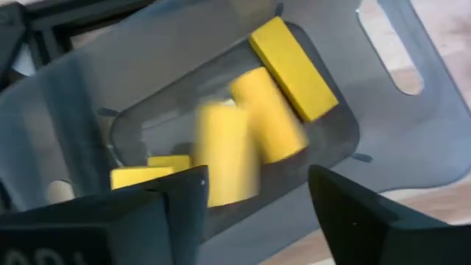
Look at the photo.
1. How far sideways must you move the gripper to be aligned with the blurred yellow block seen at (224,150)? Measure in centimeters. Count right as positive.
-1.8
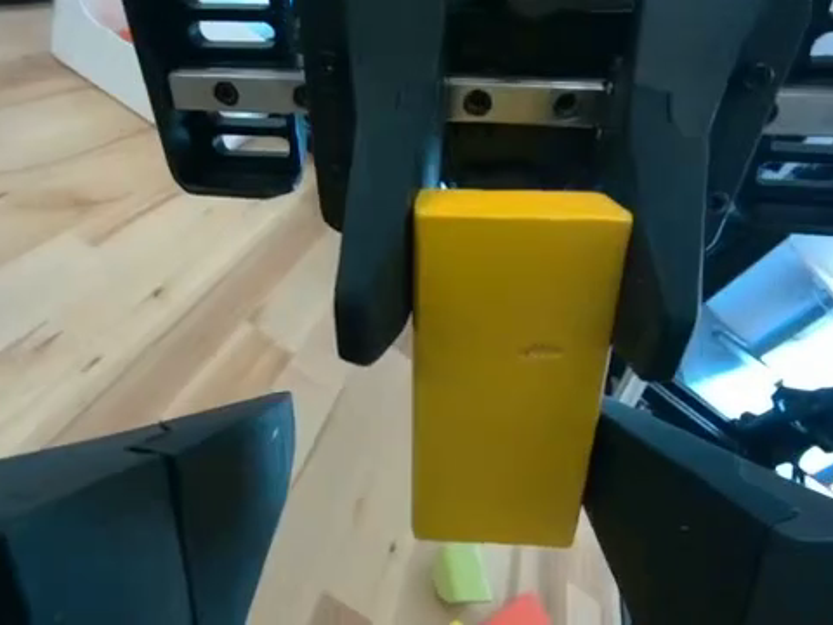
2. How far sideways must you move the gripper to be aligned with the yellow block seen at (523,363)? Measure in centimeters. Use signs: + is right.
1.2
